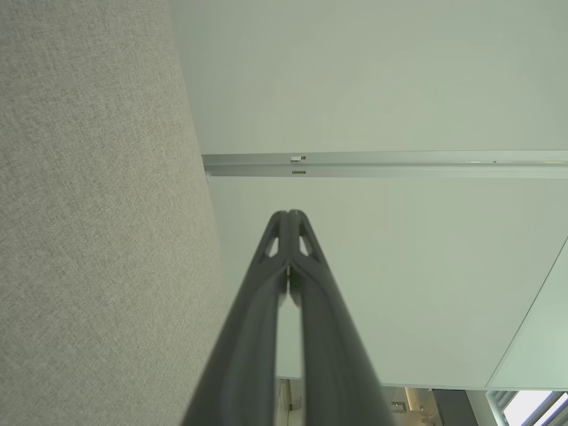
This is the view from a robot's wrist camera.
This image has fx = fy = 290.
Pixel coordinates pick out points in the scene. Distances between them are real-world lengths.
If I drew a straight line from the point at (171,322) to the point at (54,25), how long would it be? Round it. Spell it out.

twenty-six centimetres

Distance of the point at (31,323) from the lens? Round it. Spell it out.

fifteen centimetres

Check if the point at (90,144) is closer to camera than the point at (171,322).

yep

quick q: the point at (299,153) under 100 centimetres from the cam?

yep

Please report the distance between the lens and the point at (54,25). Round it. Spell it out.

sixteen centimetres

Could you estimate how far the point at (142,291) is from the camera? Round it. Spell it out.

twenty-five centimetres

